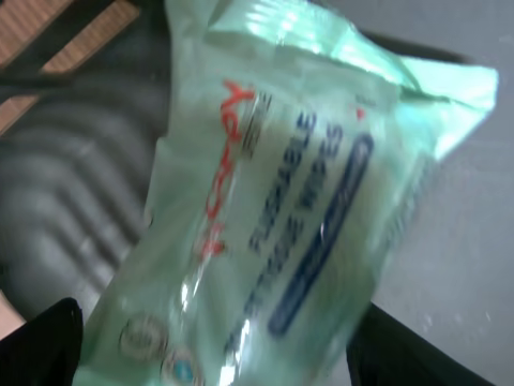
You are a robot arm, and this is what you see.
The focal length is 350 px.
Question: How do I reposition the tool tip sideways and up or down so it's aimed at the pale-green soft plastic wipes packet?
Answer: right 1.0 inches / up 2.1 inches

